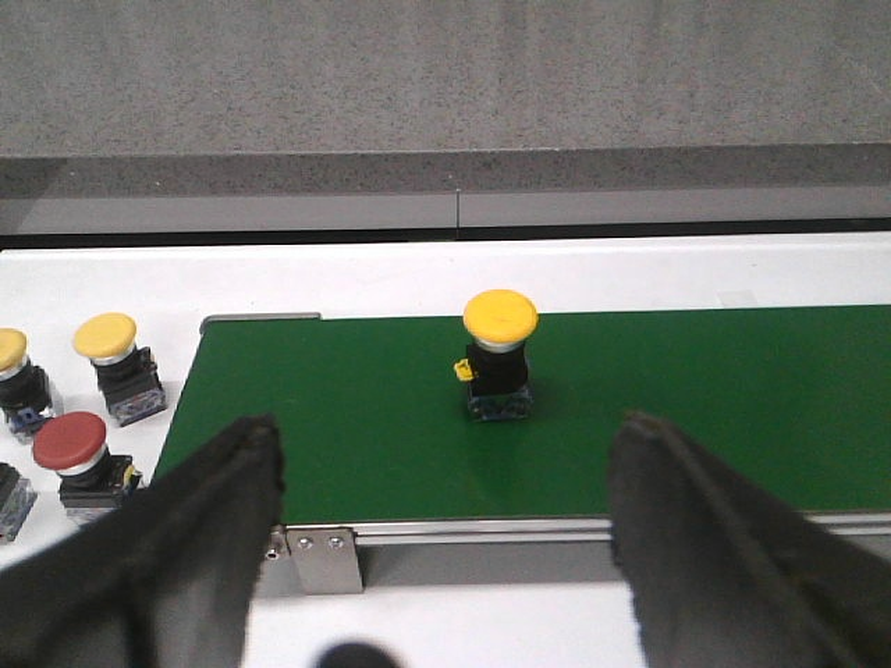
Q: the domed yellow-orange button at (x=499, y=316) how wide
Options: 5 cm | 8 cm | 4 cm
A: 4 cm
Q: how far between the domed yellow-orange button at (x=499, y=316) and the yellow button at (x=106, y=334)
Options: 26 cm | 54 cm | 243 cm | 115 cm
A: 26 cm
Q: Would a 1.8 cm slot accommodate the yellow button at (x=106, y=334) widthwise?
Options: No | Yes
A: No
Q: Depth reading at the domed yellow-orange button at (x=499, y=316)?
Options: 18 cm | 35 cm
A: 35 cm
